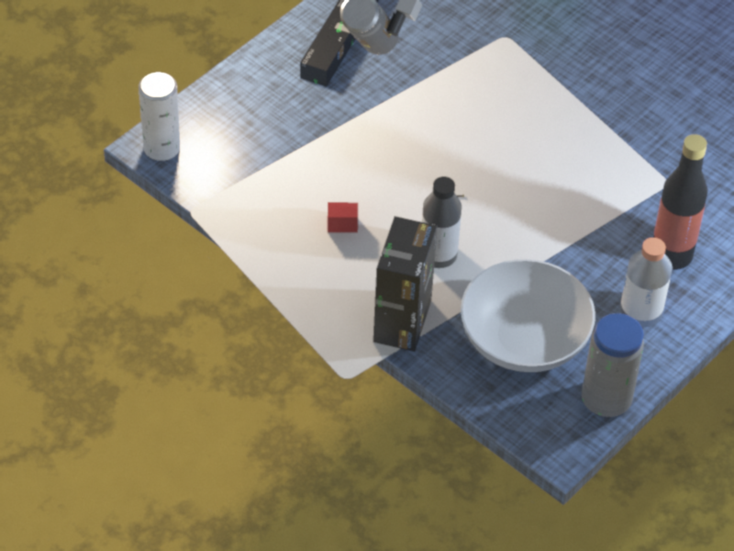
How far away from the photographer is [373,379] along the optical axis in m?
4.07

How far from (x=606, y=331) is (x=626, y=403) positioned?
129 millimetres

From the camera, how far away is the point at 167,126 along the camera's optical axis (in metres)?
3.14

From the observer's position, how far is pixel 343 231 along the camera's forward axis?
3.12 metres

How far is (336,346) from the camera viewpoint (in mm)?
3000

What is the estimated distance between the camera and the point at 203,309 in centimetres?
415.4

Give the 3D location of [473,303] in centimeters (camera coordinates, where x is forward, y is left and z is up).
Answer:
(301.6, -14.5, -3.8)

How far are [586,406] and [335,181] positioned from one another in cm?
51.5

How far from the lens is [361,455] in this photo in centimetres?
396.2

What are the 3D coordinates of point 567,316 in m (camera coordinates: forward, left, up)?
(3.025, -0.272, -0.055)

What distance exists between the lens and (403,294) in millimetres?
2907

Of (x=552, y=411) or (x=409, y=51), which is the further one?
(x=409, y=51)

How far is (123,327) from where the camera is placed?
4124 millimetres

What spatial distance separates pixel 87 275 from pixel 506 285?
4.453 feet

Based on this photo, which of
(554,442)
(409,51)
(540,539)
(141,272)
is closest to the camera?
(554,442)

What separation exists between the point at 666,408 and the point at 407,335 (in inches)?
46.70

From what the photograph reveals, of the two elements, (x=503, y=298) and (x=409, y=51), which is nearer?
(x=503, y=298)

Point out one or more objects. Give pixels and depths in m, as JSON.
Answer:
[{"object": "bottle", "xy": [683, 204], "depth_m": 2.990}, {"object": "bowl", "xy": [528, 315], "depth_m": 3.037}]
